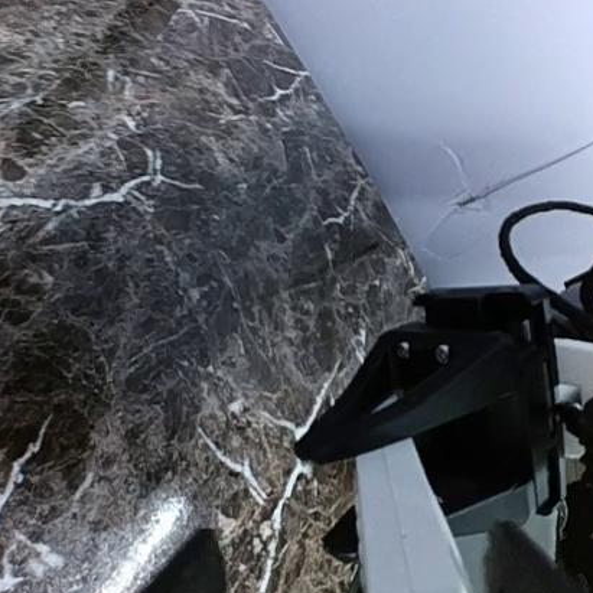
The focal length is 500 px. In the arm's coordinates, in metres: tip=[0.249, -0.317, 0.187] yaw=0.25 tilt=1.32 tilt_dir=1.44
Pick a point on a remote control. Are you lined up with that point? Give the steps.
Remote control: pixel (409, 548)
Going straight down, the gripper lands at: (33, 556)
Offset right in the image ≈ 0.009 m
Offset up in the image ≈ 0.001 m
Image right, in the arm's axes = (cos(yaw), sin(yaw)) = (cos(0.25), sin(0.25)) = (0.969, 0.247)
Image up, in the arm's axes = (-sin(yaw), cos(yaw)) = (-0.247, 0.969)
Move = offset right × image right + offset up × image up = 0.009 × (0.969, 0.247) + 0.001 × (-0.247, 0.969) = (0.008, 0.003) m
Goal = tip + move = (0.249, -0.317) + (0.008, 0.003) = (0.257, -0.314) m
Length of the move = √(0.008² + 0.003²) = 0.009 m
Lined up (within 0.02 m)? 0.009 < 0.02, so yes
